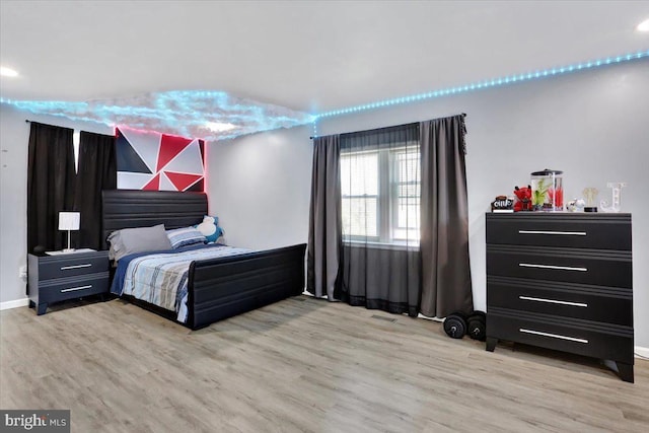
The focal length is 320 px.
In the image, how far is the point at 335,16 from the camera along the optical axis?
1.97 metres

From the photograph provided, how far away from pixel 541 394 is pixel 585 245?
1.11 meters

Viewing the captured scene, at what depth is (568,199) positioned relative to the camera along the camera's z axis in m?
2.78

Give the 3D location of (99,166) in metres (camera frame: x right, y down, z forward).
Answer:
(-3.09, -0.68, 4.38)

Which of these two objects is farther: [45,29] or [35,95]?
[35,95]

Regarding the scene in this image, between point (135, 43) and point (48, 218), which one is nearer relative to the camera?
point (135, 43)

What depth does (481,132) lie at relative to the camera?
3.19 m

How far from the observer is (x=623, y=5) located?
1.88m

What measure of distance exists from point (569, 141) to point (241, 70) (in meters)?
2.93

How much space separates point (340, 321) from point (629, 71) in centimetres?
337

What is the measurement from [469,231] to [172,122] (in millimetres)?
3957

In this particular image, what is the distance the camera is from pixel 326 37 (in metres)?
2.21

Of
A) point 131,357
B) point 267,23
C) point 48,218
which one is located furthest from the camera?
point 48,218

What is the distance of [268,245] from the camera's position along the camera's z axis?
491 centimetres

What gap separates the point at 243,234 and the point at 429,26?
4.01 metres

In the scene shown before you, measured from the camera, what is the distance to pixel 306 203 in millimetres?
4445

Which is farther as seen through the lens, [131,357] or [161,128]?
[161,128]

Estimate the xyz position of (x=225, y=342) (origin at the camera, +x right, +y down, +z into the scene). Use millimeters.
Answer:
(-898, 1143, 2887)

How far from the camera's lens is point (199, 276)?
313 cm

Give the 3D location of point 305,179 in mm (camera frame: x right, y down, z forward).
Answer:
(-262, -510, 4441)

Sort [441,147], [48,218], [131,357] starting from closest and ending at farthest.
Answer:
[131,357]
[441,147]
[48,218]

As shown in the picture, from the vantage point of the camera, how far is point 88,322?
334 cm

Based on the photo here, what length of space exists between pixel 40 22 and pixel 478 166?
11.9 feet
